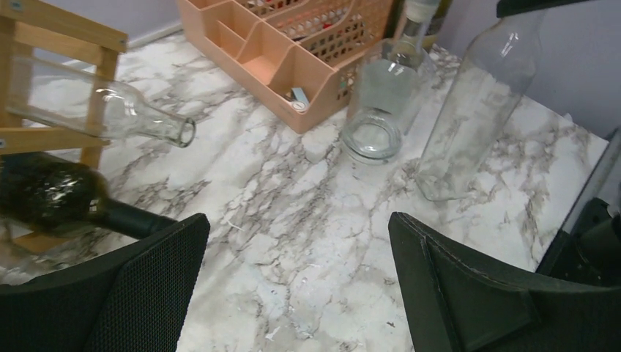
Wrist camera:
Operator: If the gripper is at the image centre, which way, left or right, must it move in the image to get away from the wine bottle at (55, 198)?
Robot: right
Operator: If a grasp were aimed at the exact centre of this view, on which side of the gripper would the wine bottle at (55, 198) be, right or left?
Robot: left
